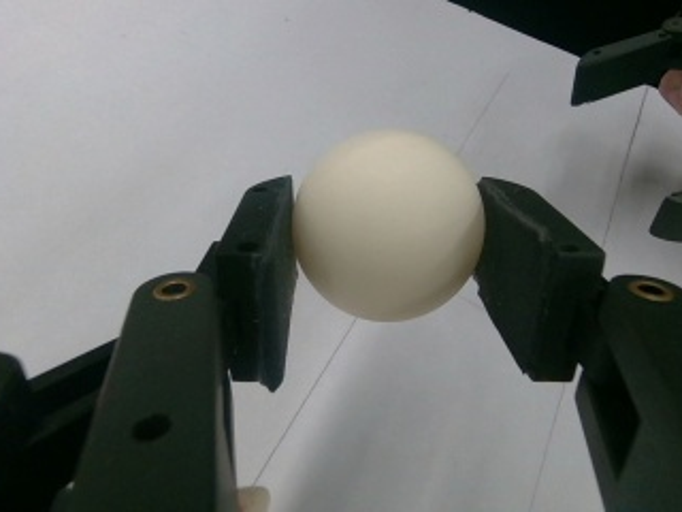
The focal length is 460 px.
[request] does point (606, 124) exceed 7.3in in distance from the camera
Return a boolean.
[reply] true
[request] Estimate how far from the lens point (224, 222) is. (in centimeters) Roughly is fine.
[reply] That's 22cm.
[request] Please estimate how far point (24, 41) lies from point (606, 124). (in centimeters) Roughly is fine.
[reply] That's roughly 37cm.
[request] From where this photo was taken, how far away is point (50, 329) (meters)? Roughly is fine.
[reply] It's about 0.18m away.
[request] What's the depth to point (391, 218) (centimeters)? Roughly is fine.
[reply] The depth is 8cm.
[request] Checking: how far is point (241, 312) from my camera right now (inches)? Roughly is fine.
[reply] Somewhere near 3in.
